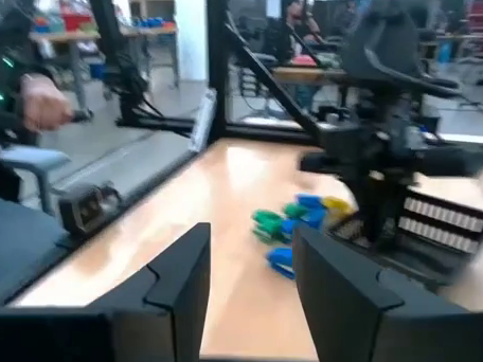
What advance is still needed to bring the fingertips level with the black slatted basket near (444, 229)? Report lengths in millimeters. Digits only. 240
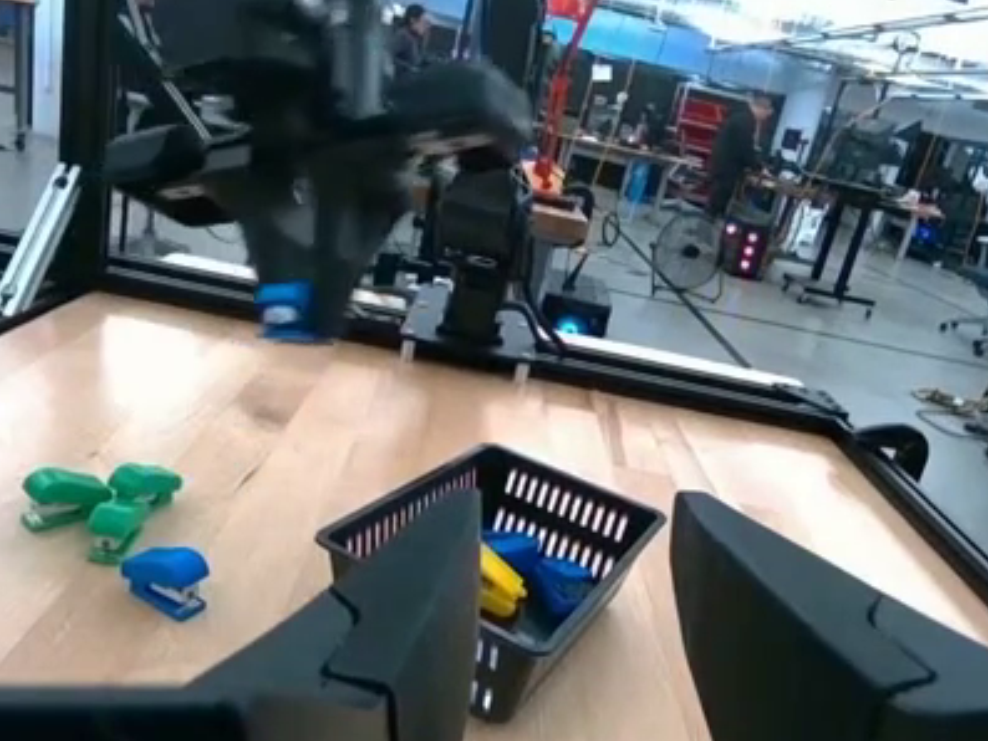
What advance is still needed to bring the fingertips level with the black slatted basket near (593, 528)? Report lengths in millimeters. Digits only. 288
